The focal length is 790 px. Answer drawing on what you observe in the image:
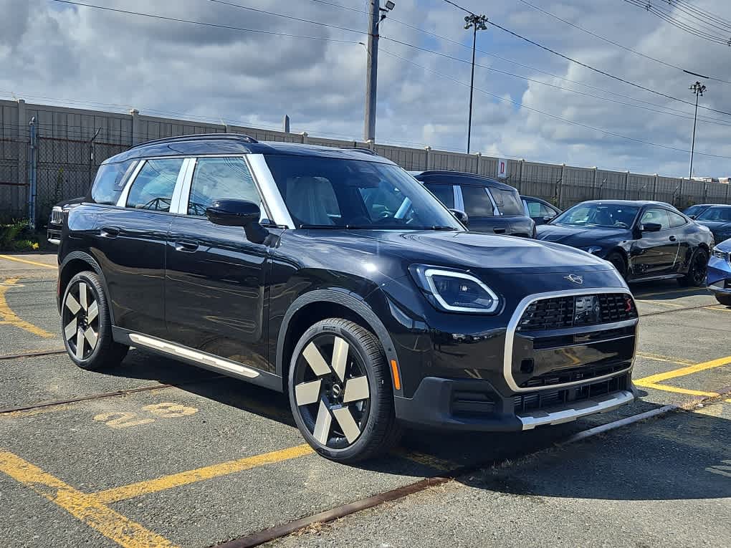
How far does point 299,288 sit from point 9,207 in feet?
52.9

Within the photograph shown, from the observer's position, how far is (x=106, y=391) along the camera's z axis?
559cm

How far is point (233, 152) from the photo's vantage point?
5.18 m

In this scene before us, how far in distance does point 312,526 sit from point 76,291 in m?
3.64

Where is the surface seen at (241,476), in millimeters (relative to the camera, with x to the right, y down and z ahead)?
(-630, 1028, 3979)

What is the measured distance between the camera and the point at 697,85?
77.2 metres

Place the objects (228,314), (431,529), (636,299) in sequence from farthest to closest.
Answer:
1. (636,299)
2. (228,314)
3. (431,529)

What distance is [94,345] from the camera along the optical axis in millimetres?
6035

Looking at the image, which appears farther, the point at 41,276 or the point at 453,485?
the point at 41,276

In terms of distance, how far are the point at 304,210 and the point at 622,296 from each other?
76.2 inches

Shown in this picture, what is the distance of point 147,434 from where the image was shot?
4.62 metres

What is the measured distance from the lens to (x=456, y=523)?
3.47 meters

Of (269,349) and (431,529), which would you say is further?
(269,349)

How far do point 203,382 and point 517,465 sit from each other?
2.64 m

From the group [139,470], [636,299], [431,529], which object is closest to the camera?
[431,529]

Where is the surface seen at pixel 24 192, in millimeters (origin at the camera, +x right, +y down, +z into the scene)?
(-8033, -1922, 18469)

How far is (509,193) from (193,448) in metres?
9.13

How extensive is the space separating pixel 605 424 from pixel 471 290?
6.02ft

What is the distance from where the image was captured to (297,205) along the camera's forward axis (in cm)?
482

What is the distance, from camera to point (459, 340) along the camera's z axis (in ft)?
12.4

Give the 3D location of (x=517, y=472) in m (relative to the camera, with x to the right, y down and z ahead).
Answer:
(0.81, 1.06, 4.18)

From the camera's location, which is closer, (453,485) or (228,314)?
(453,485)

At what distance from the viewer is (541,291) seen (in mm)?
3975
